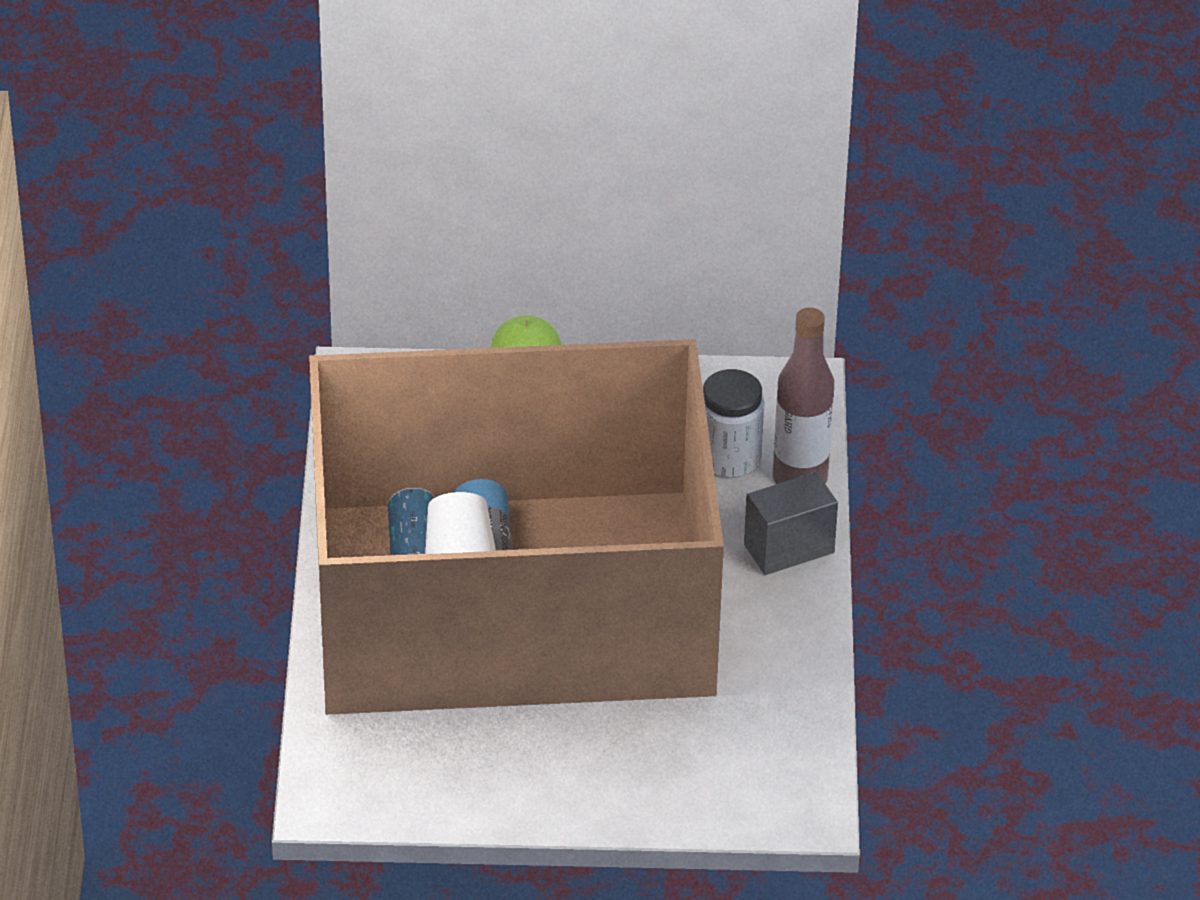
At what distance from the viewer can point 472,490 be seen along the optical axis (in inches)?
188.46

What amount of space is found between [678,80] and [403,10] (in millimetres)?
324

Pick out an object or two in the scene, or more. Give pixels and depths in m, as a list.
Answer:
- jar [734,421]: 4.831 m
- block [790,523]: 4.750 m

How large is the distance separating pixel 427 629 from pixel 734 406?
464mm

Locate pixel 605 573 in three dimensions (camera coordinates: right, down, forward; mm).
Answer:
(5, 123, 4527)

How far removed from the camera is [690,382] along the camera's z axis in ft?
15.484

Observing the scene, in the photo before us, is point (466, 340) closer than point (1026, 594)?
Yes

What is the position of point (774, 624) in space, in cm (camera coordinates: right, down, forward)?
(18.1, 18.1, 474.0)

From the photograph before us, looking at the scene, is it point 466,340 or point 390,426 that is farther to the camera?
point 466,340

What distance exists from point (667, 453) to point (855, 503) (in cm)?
133.0

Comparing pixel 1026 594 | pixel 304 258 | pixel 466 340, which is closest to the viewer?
pixel 466 340

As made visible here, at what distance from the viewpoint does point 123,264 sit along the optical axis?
644.6 cm

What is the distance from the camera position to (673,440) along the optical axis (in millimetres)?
4815

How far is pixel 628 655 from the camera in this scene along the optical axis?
181.66 inches

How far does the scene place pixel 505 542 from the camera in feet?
15.567

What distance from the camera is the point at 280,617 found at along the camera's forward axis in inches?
234.79

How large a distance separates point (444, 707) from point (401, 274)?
0.883 metres

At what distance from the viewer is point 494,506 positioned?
4.773 metres
